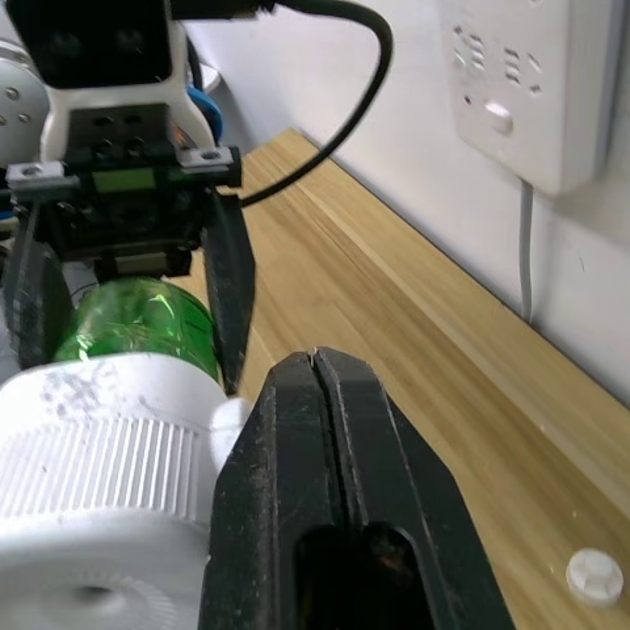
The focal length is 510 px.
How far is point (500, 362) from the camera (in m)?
0.394
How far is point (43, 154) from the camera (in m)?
0.180
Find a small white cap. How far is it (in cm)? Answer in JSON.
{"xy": [593, 576], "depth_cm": 28.7}
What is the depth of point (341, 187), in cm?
59.7
